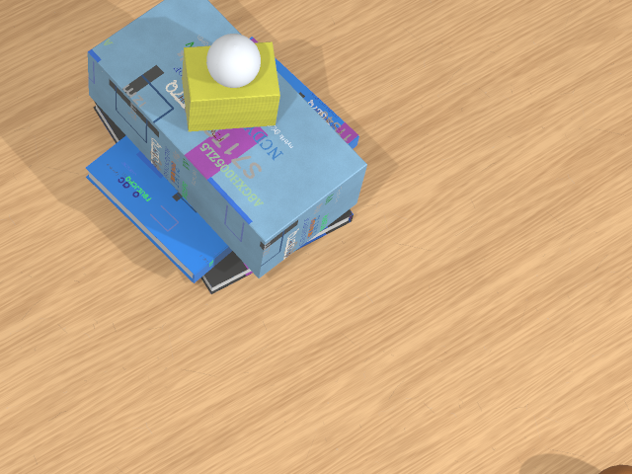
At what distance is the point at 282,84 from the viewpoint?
1.470m

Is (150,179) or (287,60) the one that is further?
(287,60)

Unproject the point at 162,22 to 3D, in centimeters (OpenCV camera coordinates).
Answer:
(-13.0, -18.2, 148.5)

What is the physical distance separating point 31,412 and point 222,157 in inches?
10.28

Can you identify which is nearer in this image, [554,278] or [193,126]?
[193,126]

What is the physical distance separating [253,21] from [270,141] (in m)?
0.213

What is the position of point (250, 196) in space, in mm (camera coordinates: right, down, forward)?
(-53, -33, 1423)

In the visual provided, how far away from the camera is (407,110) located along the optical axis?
1.597 meters

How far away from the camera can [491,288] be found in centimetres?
152.8

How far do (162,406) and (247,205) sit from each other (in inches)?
7.20

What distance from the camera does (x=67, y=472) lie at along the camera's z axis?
55.88 inches

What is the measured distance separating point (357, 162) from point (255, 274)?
12.9 cm

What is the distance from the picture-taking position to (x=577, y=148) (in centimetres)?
159.7

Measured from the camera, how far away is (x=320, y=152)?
1.446 m

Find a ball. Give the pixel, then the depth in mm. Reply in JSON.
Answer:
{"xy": [233, 60], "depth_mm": 1369}

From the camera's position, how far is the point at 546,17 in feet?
5.431

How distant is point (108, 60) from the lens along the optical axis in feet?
4.801
